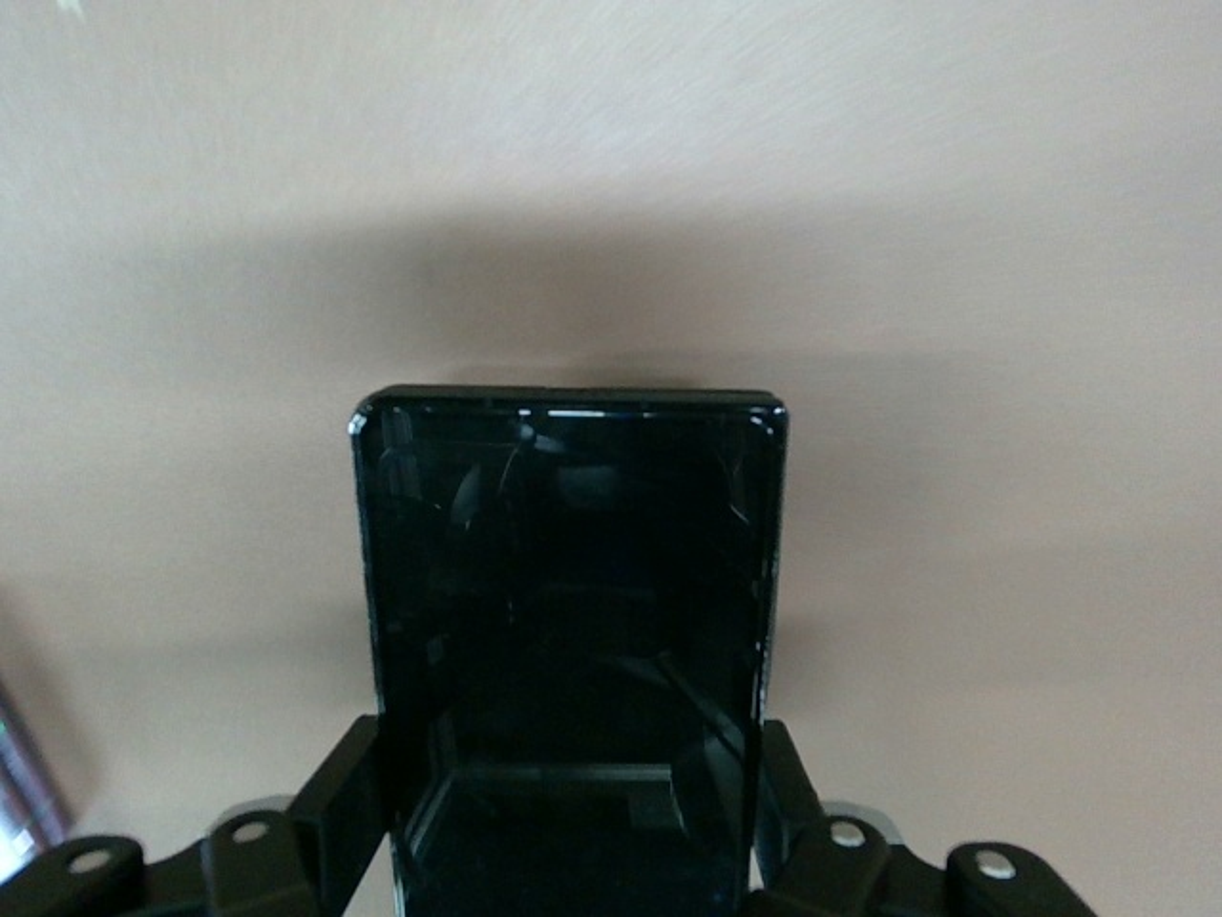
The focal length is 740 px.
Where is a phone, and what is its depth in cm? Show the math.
Pixel: (569, 545)
Edges: (375, 651), (768, 651)
Span in the image = 768 - 375 = 393 px
Real span ~ 6.9 cm
Depth = focal length * real span / span in the image = 740 * 6.9 / 393 = 13.0 cm
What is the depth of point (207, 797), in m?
0.203
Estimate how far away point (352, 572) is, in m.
0.175
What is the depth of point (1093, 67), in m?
0.135
